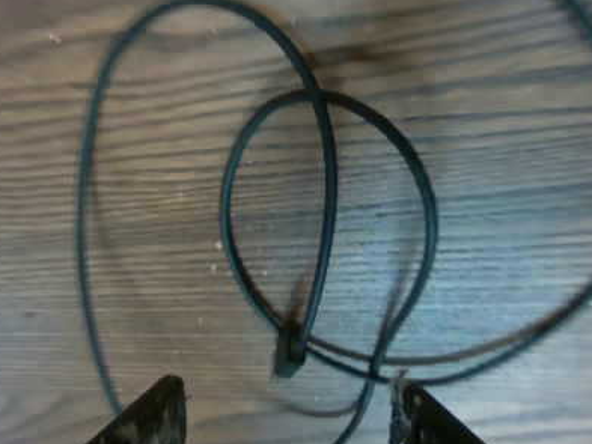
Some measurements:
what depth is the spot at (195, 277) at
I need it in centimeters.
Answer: The depth is 19.0 cm.
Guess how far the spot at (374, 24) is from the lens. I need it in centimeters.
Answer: Around 13.6 cm.
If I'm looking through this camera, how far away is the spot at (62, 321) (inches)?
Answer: The depth is 8.6 in.
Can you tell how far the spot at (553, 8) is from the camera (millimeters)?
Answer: Around 125 mm.
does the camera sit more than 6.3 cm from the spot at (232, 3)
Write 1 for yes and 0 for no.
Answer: 1
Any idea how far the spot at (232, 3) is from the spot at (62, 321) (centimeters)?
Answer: Best guess: 15.9 cm.
